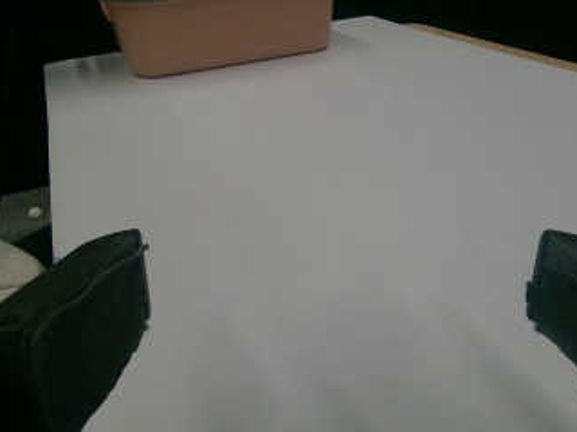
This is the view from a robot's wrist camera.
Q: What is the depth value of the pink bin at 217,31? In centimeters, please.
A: 41.9
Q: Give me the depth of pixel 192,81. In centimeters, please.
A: 40.9
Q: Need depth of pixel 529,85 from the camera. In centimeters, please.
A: 38.5
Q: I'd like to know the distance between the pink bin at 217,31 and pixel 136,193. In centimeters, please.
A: 25.0
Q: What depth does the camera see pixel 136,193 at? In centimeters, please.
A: 24.9
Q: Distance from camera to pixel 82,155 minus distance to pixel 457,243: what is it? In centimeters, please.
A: 8.8
